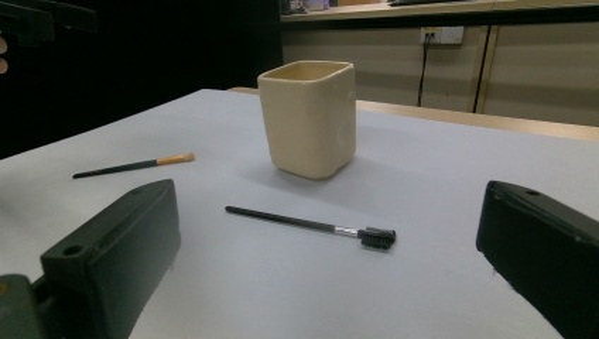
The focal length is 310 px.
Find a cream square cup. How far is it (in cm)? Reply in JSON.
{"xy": [307, 88], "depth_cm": 27.8}
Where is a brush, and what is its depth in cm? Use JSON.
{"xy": [377, 238], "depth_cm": 24.5}
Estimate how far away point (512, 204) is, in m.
0.078
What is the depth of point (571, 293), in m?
0.065
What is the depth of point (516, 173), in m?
0.307
